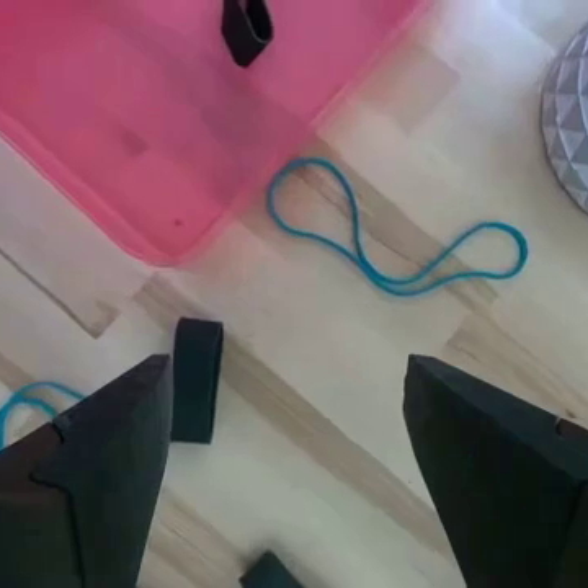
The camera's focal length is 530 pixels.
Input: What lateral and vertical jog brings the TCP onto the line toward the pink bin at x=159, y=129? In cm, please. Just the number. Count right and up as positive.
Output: -5.6, 3.9
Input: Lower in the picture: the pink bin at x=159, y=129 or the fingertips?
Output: the fingertips
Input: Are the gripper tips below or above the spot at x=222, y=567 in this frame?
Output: above
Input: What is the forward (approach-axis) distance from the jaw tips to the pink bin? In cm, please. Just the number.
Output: 18.1
